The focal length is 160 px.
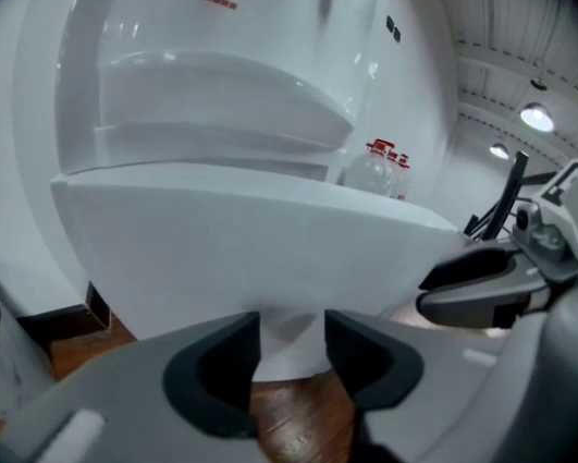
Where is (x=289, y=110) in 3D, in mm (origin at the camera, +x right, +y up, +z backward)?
(1, 83, -97)

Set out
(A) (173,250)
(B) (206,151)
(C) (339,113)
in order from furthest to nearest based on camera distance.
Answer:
(C) (339,113)
(B) (206,151)
(A) (173,250)

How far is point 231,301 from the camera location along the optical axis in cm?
9.3

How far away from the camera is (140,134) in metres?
0.06

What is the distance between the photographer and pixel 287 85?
0.259 ft

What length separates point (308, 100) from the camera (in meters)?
0.10

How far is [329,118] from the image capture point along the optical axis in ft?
0.40

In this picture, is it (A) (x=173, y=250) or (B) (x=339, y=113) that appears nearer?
(A) (x=173, y=250)

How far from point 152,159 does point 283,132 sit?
92 millimetres

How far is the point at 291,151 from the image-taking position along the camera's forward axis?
142 millimetres

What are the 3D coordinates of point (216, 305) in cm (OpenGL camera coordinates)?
(-4.6, -4.7, -9.3)

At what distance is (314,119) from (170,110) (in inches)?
3.99

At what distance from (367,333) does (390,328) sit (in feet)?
0.04

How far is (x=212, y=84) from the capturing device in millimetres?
61

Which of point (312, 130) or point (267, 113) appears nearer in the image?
point (267, 113)

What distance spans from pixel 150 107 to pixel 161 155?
0.094 feet

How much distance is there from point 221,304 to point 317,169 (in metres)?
0.22

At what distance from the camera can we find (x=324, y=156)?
178 millimetres

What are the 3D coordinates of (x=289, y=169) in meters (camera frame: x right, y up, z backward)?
(0.000, 0.081, -0.205)

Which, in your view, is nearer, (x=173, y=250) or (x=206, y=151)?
(x=173, y=250)

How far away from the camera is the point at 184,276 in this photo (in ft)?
0.27

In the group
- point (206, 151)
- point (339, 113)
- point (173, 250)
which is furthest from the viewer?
point (339, 113)

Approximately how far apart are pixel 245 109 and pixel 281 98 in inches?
0.94
